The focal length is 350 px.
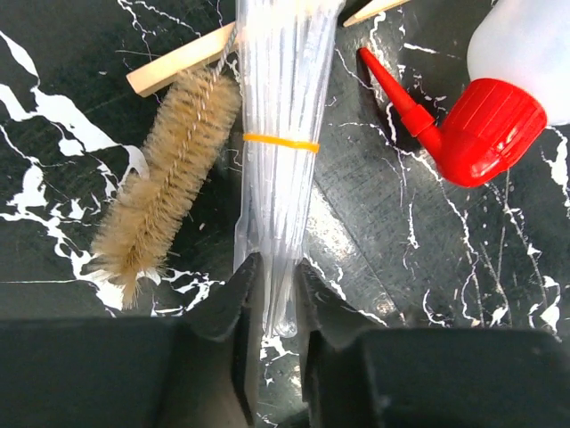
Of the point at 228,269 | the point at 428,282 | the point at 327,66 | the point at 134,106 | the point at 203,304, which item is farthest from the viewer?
the point at 428,282

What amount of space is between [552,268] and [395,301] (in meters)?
0.12

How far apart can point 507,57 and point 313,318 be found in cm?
12.2

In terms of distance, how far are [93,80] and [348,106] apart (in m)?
0.10

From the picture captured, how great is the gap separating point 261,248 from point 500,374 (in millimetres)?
102

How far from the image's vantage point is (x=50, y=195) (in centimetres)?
13.6

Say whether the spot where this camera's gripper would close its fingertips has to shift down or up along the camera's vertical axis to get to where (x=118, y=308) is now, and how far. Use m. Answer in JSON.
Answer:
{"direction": "down", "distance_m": 0.022}

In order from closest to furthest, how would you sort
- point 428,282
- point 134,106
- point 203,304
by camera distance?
point 203,304 → point 134,106 → point 428,282

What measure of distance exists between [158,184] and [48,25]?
0.07m

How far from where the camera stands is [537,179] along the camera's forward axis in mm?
199

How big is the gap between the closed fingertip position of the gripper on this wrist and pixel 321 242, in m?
0.03

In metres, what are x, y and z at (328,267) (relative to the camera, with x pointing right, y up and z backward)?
(0.022, -0.026, -0.181)

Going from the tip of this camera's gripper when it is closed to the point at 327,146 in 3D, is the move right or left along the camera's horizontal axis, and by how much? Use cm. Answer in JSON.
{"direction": "right", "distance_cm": 2.1}

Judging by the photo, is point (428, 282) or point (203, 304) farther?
point (428, 282)

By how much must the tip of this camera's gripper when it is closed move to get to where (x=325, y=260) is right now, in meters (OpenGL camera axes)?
(0.022, -0.003, -0.030)

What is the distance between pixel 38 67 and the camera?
123 millimetres

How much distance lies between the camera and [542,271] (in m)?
0.23

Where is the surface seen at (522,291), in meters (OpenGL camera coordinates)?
(0.155, -0.049, -0.226)

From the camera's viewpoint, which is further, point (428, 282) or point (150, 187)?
point (428, 282)

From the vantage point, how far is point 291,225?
5.02 inches

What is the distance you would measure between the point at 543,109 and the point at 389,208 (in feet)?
0.25

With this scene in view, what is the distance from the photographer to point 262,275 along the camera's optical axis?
0.14 meters

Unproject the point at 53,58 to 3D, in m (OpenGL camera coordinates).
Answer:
(-0.083, 0.057, -0.123)

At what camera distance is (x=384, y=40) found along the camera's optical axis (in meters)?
0.15

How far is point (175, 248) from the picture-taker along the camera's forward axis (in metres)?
0.16

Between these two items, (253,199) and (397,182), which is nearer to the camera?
(253,199)

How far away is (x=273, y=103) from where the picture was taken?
115mm
